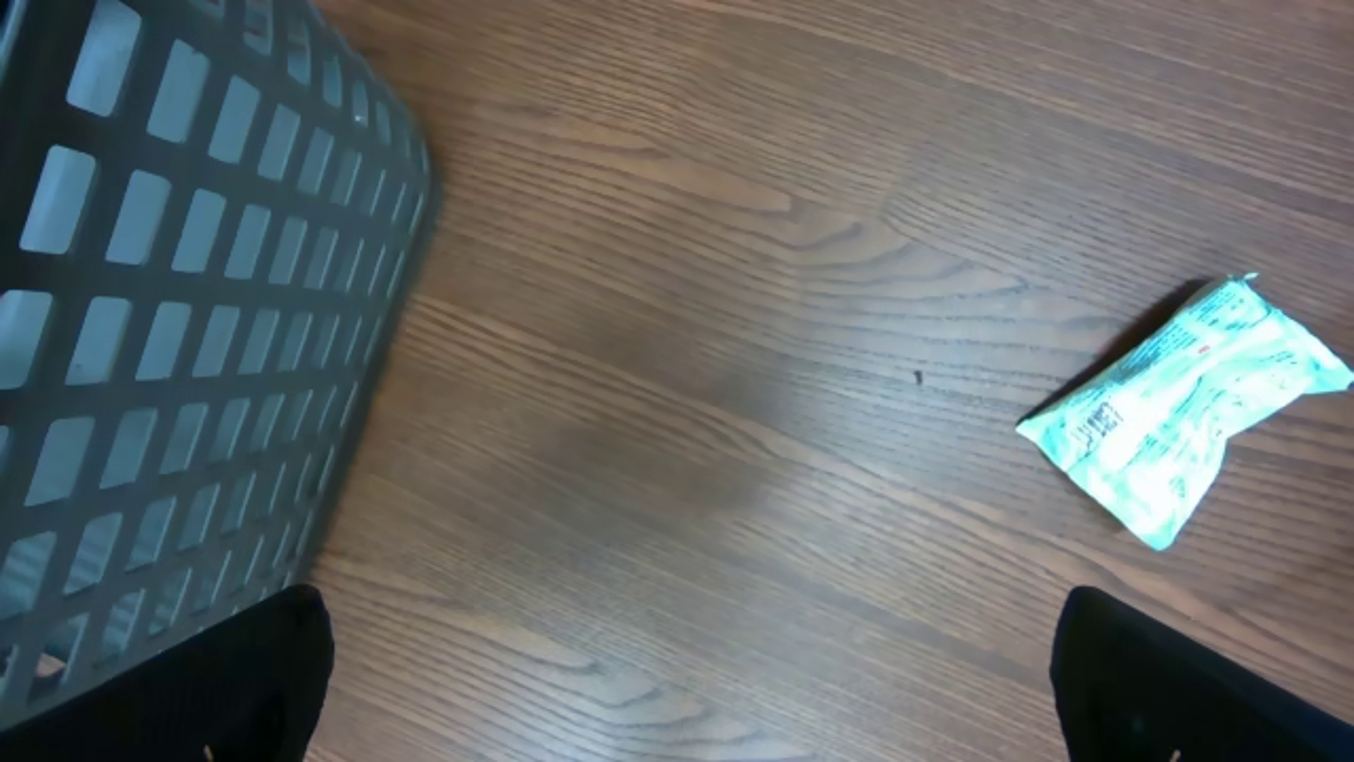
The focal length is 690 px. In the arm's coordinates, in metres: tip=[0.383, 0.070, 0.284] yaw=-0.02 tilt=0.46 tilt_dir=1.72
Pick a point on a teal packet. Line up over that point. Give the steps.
Teal packet: at (1135, 432)
Going straight down, the gripper lands at: (722, 441)
Offset right in the image ≈ 0.206 m
Offset up in the image ≈ 0.010 m
Image right, in the arm's axes = (cos(yaw), sin(yaw)) = (cos(-0.02), sin(-0.02)) = (1.000, -0.020)
Image up, in the arm's axes = (-sin(yaw), cos(yaw)) = (0.020, 1.000)
Move = offset right × image right + offset up × image up = 0.206 × (1.000, -0.020) + 0.010 × (0.020, 1.000) = (0.206, 0.006) m
New position = tip + move = (0.383, 0.070) + (0.206, 0.006) = (0.589, 0.076) m
Length of the move = √(0.206² + 0.006²) = 0.206 m
Lined up before moving (within 0.02 m)? 0.206 ≥ 0.02, so no
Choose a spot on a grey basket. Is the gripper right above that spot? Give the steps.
Grey basket: at (218, 183)
Going straight down, the gripper lands at: (722, 441)
Offset right in the image ≈ -0.157 m
Offset up in the image ≈ 0.097 m
Image right, in the arm's axes = (cos(yaw), sin(yaw)) = (cos(-0.02), sin(-0.02)) = (1.000, -0.020)
Image up, in the arm's axes = (-sin(yaw), cos(yaw)) = (0.020, 1.000)
Move = offset right × image right + offset up × image up = -0.157 × (1.000, -0.020) + 0.097 × (0.020, 1.000) = (-0.155, 0.100) m
New position = tip + move = (0.383, 0.070) + (-0.155, 0.100) = (0.228, 0.170) m
Length of the move = √((-0.155)² + 0.100²) = 0.184 m
Lined up (within 0.02 m)? 0.184 ≥ 0.02, so no
